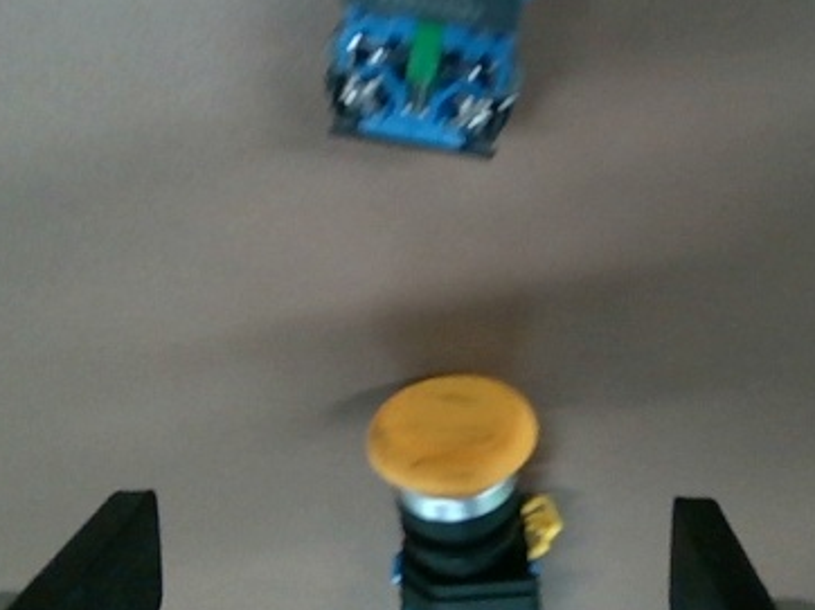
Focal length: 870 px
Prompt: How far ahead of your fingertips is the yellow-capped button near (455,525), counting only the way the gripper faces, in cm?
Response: Approximately 3.0 centimeters

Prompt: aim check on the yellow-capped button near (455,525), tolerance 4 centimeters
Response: Yes

